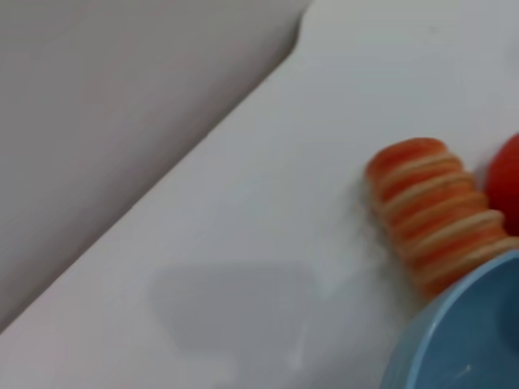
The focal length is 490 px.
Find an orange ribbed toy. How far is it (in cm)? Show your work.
Location: (430, 214)
Edges: (387, 236), (475, 183)
Apparent span = √((475 − 387)² + (236 − 183)²) = 103 px
Actual span ≈ 5.9 cm
Distance from the camera = focal length × actual span / apparent span = 490 × 5.9 / 103 = 28.1 cm
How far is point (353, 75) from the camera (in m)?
0.383
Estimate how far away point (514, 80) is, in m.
0.362
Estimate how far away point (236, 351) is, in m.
0.290
